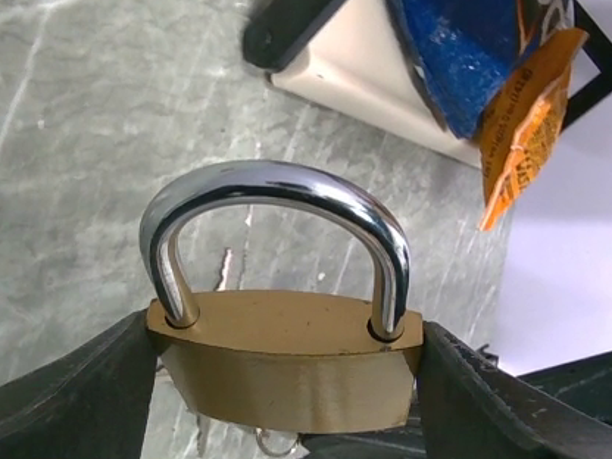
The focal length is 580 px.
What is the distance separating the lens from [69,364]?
0.106 meters

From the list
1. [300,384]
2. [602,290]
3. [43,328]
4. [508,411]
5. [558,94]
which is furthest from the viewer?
[602,290]

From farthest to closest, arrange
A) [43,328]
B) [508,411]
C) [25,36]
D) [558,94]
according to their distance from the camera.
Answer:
1. [558,94]
2. [43,328]
3. [25,36]
4. [508,411]

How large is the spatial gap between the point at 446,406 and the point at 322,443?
84 millimetres

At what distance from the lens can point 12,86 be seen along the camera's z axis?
195 mm

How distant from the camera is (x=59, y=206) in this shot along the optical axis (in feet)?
0.710

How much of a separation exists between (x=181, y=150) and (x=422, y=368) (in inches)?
6.71

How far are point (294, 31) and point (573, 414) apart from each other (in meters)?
0.224

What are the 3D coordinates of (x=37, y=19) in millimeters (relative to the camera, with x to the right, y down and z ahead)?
(-91, -71, 199)

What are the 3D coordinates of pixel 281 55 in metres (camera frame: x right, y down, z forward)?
(-0.011, -0.082, 0.275)

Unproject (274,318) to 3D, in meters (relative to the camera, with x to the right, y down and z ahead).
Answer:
(-0.007, 0.021, 0.132)

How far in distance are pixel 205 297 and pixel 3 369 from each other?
11.3cm

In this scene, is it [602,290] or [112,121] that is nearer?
[112,121]

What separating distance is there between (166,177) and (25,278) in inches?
2.99

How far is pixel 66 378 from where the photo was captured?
97 millimetres

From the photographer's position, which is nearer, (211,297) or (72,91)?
(211,297)

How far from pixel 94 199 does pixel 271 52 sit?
0.358 ft

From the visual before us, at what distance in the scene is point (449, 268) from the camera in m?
0.611

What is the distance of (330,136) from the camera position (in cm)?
36.8

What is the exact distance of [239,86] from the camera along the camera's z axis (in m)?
0.289

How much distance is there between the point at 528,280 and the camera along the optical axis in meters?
0.844

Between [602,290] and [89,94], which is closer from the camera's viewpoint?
[89,94]

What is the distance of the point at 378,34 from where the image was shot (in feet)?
1.129
